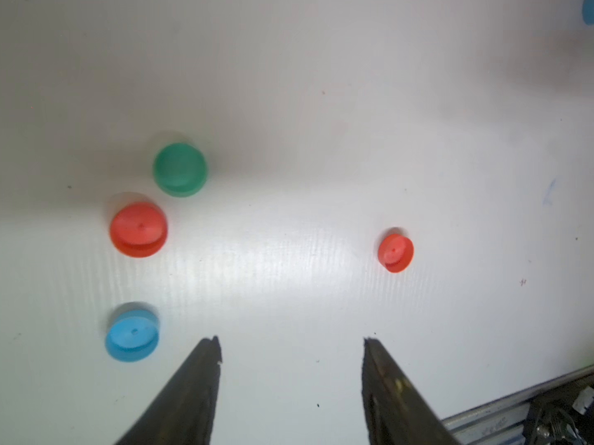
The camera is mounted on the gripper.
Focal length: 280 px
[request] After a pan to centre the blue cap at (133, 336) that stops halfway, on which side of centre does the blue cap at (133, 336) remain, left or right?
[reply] left
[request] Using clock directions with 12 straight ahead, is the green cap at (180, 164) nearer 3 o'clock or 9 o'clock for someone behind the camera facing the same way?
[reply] 9 o'clock
